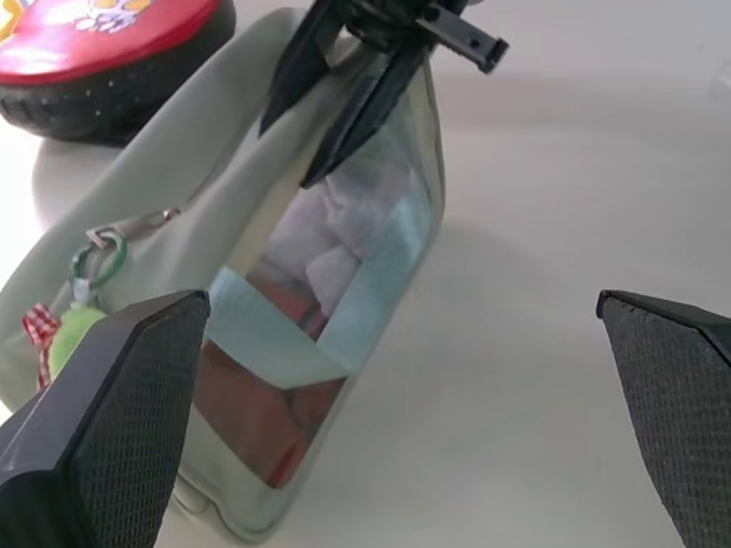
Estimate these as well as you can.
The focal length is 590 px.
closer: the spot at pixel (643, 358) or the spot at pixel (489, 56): the spot at pixel (643, 358)
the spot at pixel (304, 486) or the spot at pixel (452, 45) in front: the spot at pixel (452, 45)
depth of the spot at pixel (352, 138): 23.7 cm
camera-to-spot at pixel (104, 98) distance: 44.4 cm
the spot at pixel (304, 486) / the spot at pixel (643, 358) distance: 21.2 cm
